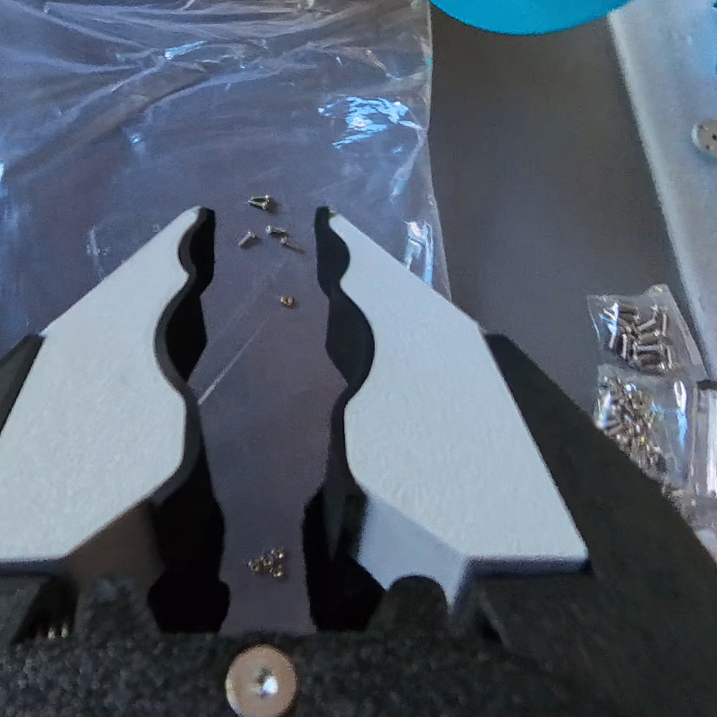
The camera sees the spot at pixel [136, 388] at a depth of 8.2cm.
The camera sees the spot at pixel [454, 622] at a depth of 7.3cm.
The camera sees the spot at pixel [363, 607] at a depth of 21.4cm.
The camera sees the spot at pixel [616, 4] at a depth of 14.1cm.
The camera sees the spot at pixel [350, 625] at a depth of 21.2cm.
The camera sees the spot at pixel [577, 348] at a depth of 25.8cm.
